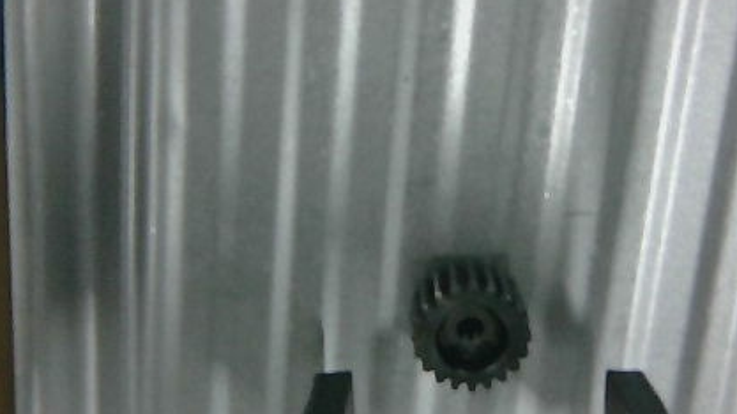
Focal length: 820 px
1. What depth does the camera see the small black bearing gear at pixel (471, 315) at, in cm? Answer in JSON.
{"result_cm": 14.7}
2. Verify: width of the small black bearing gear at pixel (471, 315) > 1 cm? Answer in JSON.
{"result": true}
